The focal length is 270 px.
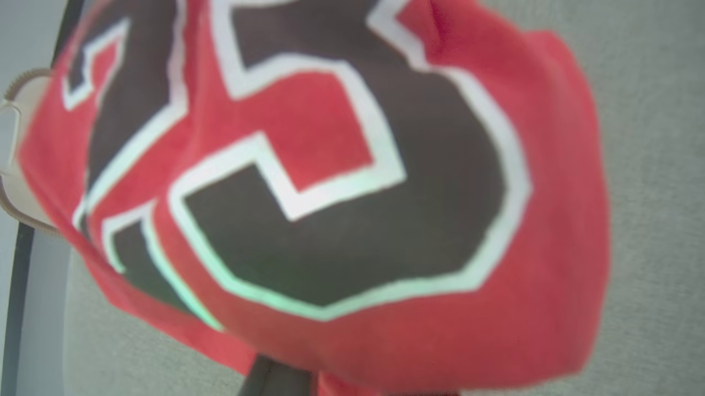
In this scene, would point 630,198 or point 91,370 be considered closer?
point 630,198

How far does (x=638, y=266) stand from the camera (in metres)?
0.122

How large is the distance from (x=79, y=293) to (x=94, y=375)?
0.051 metres

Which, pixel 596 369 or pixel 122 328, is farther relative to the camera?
pixel 122 328

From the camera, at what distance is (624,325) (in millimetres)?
121

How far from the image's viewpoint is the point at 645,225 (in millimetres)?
122

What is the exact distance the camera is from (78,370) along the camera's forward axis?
0.157 metres

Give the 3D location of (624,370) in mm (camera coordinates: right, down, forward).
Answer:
(133, 88, 121)

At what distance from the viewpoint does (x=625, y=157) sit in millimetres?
124

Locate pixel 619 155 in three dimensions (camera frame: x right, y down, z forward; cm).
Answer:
(12.9, -1.6, 12.5)

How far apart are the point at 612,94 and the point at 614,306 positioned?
10.2 centimetres

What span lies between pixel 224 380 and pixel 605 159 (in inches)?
8.81

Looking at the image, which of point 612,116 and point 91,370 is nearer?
point 612,116

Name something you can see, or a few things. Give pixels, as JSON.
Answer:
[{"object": "garment", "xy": [551, 220]}]

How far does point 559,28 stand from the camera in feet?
0.431

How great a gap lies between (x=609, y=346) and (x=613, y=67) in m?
0.136

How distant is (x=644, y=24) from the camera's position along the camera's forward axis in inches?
5.00

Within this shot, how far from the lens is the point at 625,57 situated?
127 millimetres
